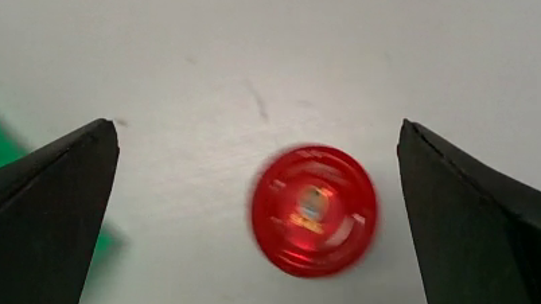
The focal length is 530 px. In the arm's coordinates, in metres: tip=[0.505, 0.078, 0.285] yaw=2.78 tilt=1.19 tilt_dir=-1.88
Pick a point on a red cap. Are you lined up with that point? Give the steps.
Red cap: at (312, 209)
Spot straight below the gripper: (295, 179)
Offset right in the image ≈ 0.009 m
Offset up in the image ≈ -0.015 m
Image right, in the arm's axes = (cos(yaw), sin(yaw)) = (cos(2.78), sin(2.78)) = (-0.935, 0.354)
Image up, in the arm's axes = (-sin(yaw), cos(yaw)) = (-0.354, -0.935)
Move = offset right × image right + offset up × image up = 0.009 × (-0.935, 0.354) + (-0.015) × (-0.354, -0.935) = (-0.003, 0.017) m
New position = tip + move = (0.505, 0.078) + (-0.003, 0.017) = (0.502, 0.095) m
Distance to move = √((-0.003)² + 0.017²) = 0.017 m
Lined up (within 0.02 m)? 0.017 < 0.02, so yes
